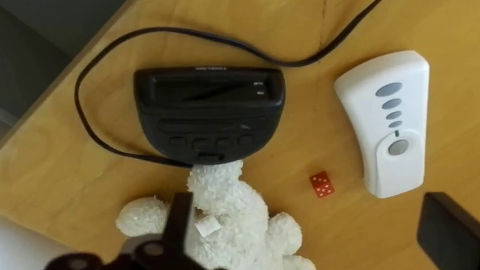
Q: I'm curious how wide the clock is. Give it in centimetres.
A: 9.1
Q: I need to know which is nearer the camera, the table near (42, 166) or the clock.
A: clock
